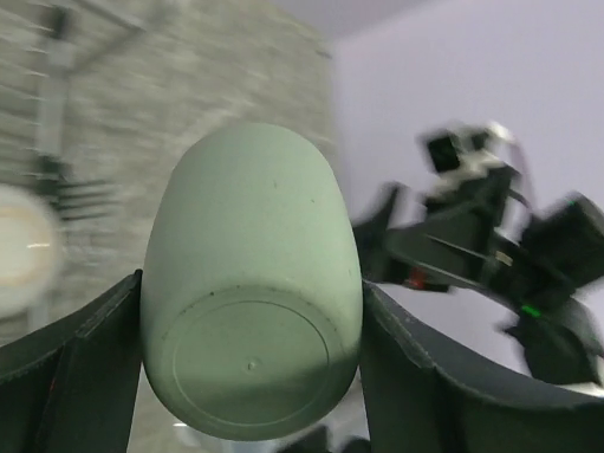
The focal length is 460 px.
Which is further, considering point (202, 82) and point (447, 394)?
point (202, 82)

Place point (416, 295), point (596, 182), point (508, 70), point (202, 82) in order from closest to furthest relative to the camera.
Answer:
1. point (202, 82)
2. point (596, 182)
3. point (508, 70)
4. point (416, 295)

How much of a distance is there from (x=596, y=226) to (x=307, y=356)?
0.376m

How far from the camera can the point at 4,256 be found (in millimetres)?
286

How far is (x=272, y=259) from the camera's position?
4.17 inches

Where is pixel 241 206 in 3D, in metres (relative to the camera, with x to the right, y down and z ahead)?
(-0.016, -0.005, 0.121)

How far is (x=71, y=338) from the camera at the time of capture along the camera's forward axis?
0.086 metres

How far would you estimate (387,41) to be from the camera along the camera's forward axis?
927 millimetres

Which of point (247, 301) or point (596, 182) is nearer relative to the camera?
point (247, 301)

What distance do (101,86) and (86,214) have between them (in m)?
0.149

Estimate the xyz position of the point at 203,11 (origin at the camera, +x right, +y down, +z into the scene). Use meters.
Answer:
(-0.141, -0.308, 0.657)

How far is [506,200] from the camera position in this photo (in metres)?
0.367

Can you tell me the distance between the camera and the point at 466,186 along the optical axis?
0.407m

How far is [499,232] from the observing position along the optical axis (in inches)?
14.34

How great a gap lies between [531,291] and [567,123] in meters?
0.457

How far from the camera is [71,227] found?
46.0 centimetres

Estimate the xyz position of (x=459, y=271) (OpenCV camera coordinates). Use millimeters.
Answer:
(117, 34, 351)

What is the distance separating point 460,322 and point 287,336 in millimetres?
809

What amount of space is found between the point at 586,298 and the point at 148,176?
67.9 centimetres

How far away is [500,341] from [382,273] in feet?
1.594

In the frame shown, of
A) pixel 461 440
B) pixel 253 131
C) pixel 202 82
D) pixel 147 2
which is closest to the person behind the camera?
pixel 461 440

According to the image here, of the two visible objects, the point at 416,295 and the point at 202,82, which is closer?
the point at 202,82

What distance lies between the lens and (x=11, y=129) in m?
0.422
